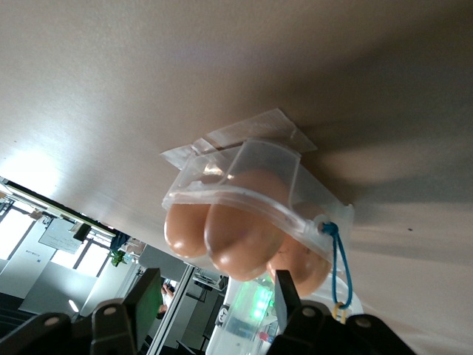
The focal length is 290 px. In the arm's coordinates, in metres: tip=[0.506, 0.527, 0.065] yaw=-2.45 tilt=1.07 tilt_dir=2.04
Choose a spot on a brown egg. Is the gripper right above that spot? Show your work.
Brown egg: pixel (185, 223)
Where the gripper would land: (260, 179)
Error right in the picture ~ -0.030 m
Error up in the picture ~ 0.012 m, after correcting for the viewing angle (in raw pixels, the point is below the landing spot)
Picture right, in the arm's axes = (cos(yaw), sin(yaw)) = (cos(-2.45), sin(-2.45)) = (-0.770, -0.638)
Picture up, in the arm's axes = (-sin(yaw), cos(yaw)) = (0.638, -0.770)
Move = error right * picture right + error up * picture up = -0.030 * (-0.770, -0.638) + 0.012 * (0.638, -0.770) = (0.031, 0.010) m
New position = tip + move = (0.506, 0.527) + (0.031, 0.010) = (0.537, 0.537) m
Distance to move = sqrt(0.031**2 + 0.010**2) = 0.033 m
Lined up (within 0.02 m)? 0.033 >= 0.02, so no
